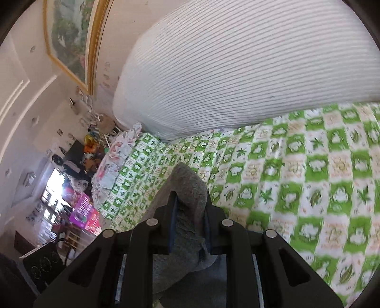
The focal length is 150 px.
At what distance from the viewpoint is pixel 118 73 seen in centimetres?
79.7

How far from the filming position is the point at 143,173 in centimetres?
63.5

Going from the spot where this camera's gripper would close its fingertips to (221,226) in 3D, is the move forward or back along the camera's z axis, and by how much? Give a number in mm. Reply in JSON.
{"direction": "back", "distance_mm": 55}

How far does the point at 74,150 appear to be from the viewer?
213.9 centimetres

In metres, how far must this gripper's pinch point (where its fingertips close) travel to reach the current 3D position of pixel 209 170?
0.236

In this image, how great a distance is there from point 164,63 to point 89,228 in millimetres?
2458

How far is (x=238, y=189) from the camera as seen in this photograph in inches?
9.74

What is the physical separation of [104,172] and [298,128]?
694 millimetres

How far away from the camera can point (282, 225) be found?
0.468 ft

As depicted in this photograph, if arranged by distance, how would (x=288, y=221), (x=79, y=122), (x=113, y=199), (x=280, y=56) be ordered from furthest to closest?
(x=79, y=122), (x=113, y=199), (x=280, y=56), (x=288, y=221)

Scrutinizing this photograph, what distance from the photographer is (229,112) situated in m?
0.388

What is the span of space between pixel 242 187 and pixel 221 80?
0.250 metres

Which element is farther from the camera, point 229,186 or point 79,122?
point 79,122

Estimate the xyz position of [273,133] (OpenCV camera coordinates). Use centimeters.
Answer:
(17.2, -4.6, 26.0)

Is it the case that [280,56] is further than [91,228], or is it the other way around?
[91,228]

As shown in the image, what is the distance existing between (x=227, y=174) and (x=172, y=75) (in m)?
0.301

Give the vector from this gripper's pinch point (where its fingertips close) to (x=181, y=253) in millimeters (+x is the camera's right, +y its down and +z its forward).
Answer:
(-7, 48, -23)

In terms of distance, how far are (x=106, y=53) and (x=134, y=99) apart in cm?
53.0

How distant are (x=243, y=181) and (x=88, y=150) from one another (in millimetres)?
2769

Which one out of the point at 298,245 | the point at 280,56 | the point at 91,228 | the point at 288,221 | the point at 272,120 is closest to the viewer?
the point at 298,245

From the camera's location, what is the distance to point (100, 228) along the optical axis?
180.7 centimetres

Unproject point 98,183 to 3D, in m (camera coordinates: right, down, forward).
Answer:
(-0.404, 0.124, 0.556)

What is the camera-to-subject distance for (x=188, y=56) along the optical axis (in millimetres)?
288

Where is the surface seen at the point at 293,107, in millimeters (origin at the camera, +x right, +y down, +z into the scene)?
(246, -114, 262)

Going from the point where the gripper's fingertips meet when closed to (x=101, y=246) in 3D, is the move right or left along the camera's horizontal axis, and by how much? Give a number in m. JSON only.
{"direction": "left", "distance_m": 0.046}

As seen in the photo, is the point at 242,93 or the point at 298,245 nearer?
the point at 298,245

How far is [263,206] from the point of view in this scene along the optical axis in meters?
0.183
